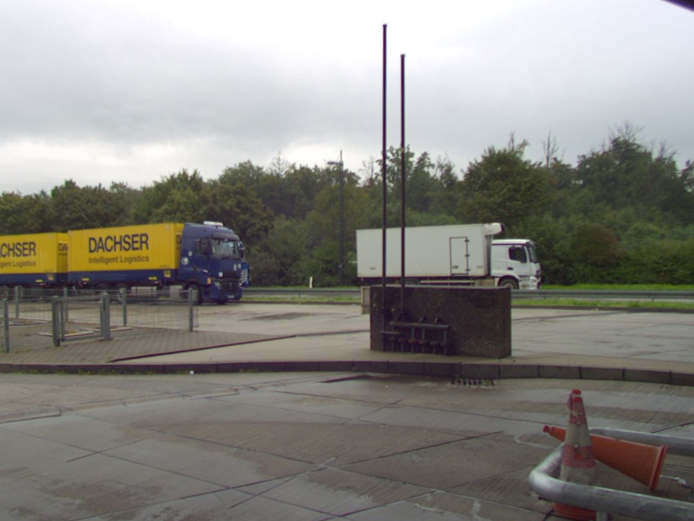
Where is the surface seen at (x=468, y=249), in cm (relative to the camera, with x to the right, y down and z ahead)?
(661, -60, 3729)

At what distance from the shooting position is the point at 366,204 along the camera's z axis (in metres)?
49.7

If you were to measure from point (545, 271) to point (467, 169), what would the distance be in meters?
8.83

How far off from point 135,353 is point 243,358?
202 centimetres

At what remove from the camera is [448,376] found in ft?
31.2

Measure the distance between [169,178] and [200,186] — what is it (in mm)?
2940

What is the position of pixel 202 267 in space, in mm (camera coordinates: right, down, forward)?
(-6857, 344, 30005)

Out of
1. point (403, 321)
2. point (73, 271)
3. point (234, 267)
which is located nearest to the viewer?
point (403, 321)

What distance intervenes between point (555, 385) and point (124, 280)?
27.3 metres

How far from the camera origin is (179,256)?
3099 cm

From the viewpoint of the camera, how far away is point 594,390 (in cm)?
829

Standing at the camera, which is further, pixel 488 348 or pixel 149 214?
pixel 149 214

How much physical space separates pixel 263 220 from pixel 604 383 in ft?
156

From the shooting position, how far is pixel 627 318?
69.5 ft

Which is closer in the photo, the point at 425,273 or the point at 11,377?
the point at 11,377

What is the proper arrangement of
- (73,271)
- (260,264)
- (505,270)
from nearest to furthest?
(73,271) < (505,270) < (260,264)

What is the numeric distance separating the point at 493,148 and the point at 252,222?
19611 mm

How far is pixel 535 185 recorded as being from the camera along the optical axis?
45.1 metres

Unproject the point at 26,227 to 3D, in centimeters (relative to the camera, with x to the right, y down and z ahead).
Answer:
(-3036, -308, 5724)

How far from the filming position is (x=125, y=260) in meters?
32.0

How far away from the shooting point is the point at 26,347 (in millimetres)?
10803

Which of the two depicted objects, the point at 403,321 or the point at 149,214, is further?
the point at 149,214

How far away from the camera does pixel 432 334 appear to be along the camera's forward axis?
1048cm
